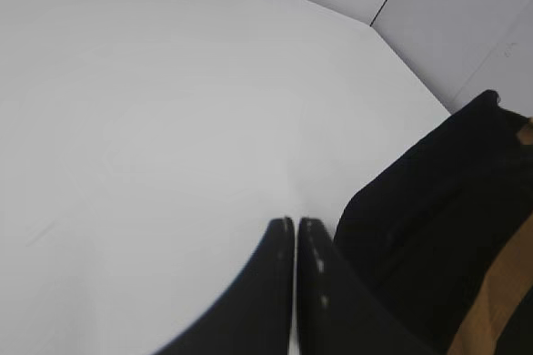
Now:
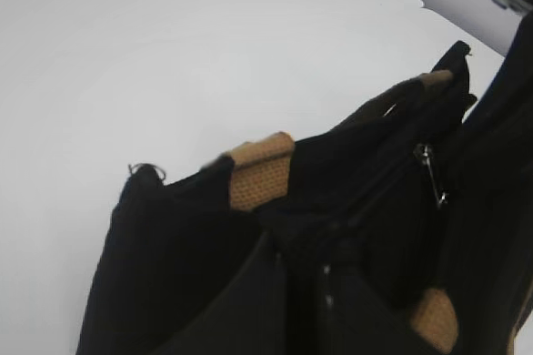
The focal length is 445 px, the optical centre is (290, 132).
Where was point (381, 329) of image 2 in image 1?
on the gripper
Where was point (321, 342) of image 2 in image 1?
on the gripper
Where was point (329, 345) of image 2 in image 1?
on the gripper
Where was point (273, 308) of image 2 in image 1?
on the gripper
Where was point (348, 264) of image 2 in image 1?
on the gripper
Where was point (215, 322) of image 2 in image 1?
on the gripper
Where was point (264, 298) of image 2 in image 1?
on the gripper
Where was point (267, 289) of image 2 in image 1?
on the gripper
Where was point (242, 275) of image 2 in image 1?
on the gripper
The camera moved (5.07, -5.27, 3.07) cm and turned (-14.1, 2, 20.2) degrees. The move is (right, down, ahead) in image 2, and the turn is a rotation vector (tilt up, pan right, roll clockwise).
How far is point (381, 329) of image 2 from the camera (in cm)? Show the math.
Same point in image 1: it moves with the camera, so can't triangulate
Estimated depth ≈ 7.0 cm
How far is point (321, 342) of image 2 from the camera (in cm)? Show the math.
Same point in image 1: it moves with the camera, so can't triangulate
Estimated depth ≈ 6.7 cm
